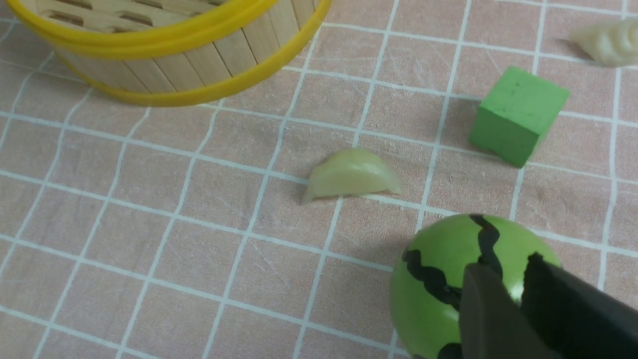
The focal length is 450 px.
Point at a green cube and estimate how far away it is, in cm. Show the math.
Location: (524, 102)
Edge pixels: (494, 152), (538, 77)
Apparent size = sqrt((538 - 494)^2 + (152 - 77)^2) = 87 px
Real size: about 4.6 cm
Depth = focal length * real size / apparent size = 450 * 4.6 / 87 = 23.8 cm
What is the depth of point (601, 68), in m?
0.282
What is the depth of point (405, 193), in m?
0.267
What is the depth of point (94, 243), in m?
0.281
